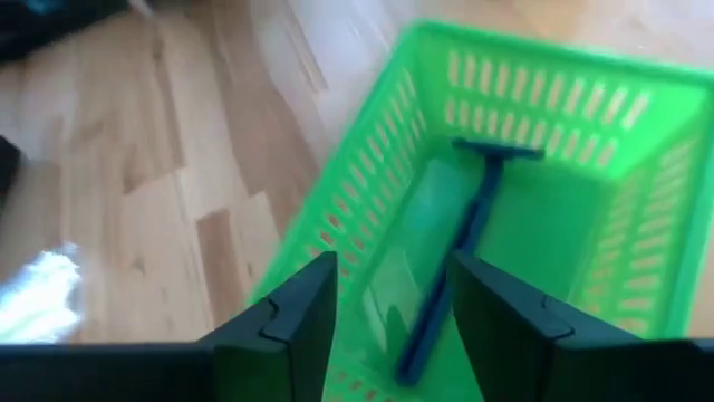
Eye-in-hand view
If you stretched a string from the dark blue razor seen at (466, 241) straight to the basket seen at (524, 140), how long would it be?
5.3 cm
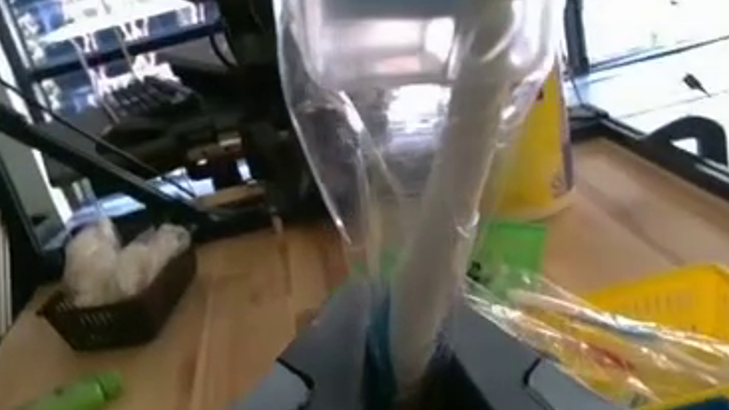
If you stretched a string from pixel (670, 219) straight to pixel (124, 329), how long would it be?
50.7 cm
